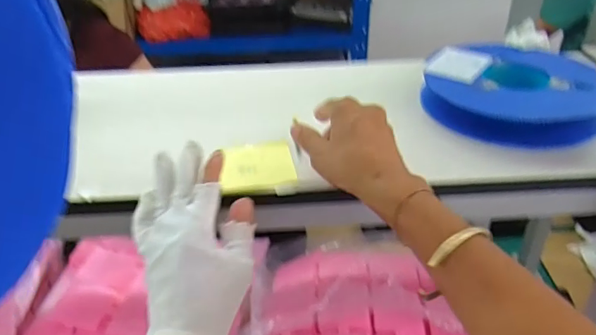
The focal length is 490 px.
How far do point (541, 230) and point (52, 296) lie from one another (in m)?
0.875

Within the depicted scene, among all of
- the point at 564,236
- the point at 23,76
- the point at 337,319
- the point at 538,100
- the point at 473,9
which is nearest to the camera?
the point at 23,76

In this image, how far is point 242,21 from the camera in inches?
82.52

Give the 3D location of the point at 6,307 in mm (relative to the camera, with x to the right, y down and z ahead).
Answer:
(-410, 197, 691)

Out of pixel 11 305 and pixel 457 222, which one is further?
pixel 11 305

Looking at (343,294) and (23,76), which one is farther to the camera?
(343,294)

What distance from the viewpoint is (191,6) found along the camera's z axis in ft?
6.629

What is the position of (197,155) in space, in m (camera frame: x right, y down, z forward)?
(-0.089, -0.010, 0.438)

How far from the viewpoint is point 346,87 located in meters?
0.719

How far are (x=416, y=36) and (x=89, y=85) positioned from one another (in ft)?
5.556

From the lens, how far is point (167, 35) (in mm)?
2030

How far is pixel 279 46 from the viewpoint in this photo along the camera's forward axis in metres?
2.171

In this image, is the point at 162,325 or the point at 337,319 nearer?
the point at 162,325

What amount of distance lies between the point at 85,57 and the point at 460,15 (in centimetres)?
136.2

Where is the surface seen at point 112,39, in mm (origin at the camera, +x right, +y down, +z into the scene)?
(-476, -329, 1258)

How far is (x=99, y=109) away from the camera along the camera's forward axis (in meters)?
0.655

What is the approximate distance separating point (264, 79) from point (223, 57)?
4.883ft

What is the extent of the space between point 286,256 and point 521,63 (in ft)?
1.627

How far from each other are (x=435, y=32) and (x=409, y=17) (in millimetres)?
153

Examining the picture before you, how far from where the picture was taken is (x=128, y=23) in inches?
80.11

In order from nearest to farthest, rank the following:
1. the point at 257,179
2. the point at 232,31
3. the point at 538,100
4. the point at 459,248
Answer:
1. the point at 459,248
2. the point at 257,179
3. the point at 538,100
4. the point at 232,31

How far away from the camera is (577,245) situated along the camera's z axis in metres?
1.009

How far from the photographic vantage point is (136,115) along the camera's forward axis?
67.7cm
